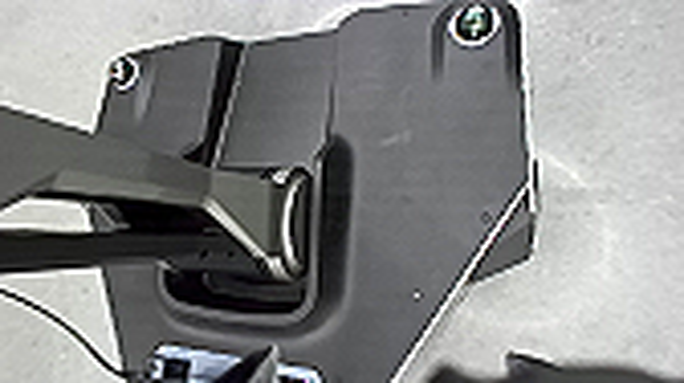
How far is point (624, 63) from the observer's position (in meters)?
0.626

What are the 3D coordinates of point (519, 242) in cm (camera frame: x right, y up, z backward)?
(19.6, -5.6, -40.6)

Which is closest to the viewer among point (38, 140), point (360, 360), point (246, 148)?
point (38, 140)

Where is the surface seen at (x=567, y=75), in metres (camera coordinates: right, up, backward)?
(0.401, 0.206, -0.649)

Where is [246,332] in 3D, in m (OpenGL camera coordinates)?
(-0.111, -0.166, -0.432)

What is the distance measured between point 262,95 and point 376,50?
194 mm

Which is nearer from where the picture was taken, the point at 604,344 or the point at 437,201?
the point at 437,201

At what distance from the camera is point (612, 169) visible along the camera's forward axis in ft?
2.026

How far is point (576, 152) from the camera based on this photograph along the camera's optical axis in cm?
63.4

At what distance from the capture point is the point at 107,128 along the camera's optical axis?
1.958 feet

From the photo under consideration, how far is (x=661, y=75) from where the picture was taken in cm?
60.4

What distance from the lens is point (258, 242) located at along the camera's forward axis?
0.339m

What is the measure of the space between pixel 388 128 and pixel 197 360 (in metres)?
0.363

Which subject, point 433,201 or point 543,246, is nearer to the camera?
point 433,201

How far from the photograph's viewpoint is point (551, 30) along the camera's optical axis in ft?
2.187

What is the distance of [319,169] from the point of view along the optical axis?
1.344 ft

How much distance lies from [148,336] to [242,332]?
14.5cm

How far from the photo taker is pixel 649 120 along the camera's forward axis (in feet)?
1.988

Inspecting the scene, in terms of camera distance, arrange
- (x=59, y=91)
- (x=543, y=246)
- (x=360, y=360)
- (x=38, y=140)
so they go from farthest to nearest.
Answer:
(x=59, y=91), (x=543, y=246), (x=360, y=360), (x=38, y=140)

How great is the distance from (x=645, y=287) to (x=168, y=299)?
709 millimetres

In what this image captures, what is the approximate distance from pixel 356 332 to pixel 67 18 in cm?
124.3

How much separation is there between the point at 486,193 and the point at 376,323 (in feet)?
0.593

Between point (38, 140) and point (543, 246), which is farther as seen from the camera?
point (543, 246)
